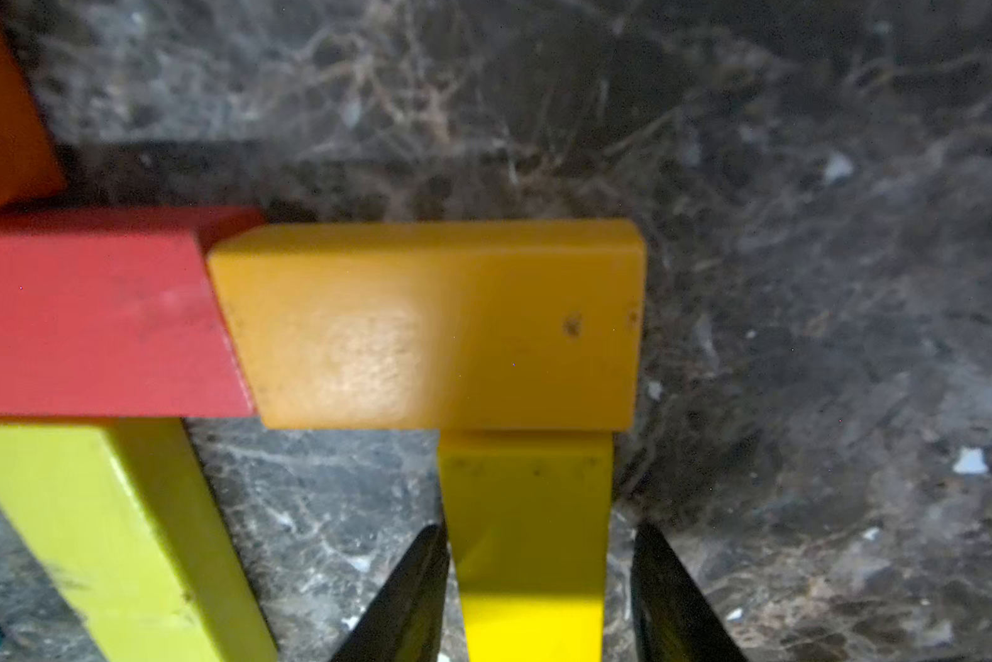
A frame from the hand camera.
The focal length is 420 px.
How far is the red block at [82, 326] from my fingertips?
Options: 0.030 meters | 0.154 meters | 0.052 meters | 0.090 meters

0.090 meters

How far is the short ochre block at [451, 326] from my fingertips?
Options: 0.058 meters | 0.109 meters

0.058 meters

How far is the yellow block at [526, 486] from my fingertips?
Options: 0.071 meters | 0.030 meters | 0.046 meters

0.030 meters

